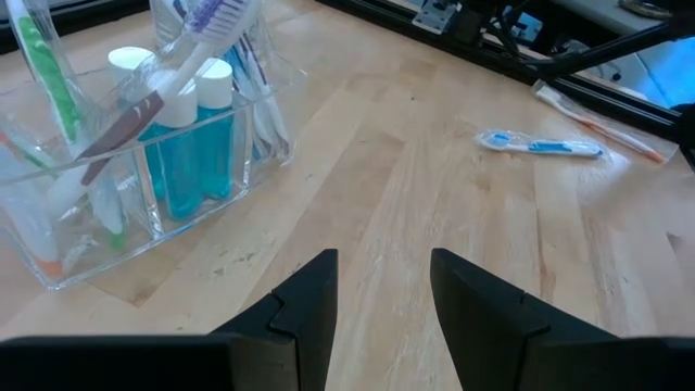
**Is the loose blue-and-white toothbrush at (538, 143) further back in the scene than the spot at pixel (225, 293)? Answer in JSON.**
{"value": true}

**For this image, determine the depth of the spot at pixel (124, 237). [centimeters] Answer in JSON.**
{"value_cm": 21.1}

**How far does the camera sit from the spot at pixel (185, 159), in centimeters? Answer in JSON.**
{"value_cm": 19.7}

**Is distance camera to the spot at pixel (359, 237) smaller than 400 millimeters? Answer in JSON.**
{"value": true}

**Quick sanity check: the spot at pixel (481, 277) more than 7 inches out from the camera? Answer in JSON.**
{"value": false}

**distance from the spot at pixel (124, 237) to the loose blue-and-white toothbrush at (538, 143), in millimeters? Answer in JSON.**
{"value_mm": 415}

